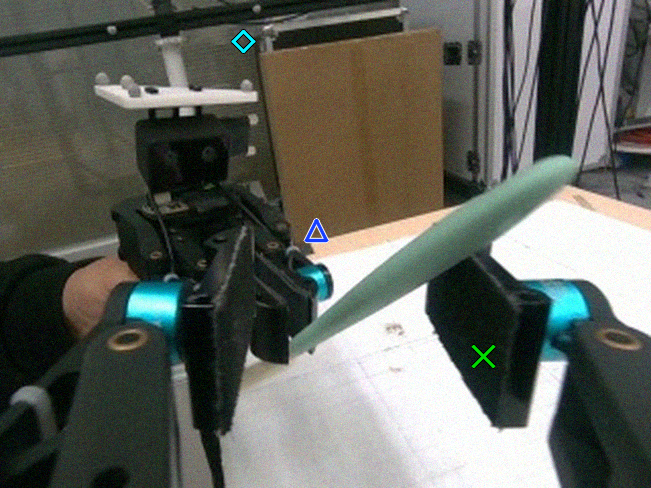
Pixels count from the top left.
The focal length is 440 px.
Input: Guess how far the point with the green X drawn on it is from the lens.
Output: 0.08 metres.
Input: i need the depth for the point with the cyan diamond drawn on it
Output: 2.25 metres.
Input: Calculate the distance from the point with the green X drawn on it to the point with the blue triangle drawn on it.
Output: 1.98 metres.
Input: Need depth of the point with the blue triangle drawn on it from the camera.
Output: 2.06 metres.
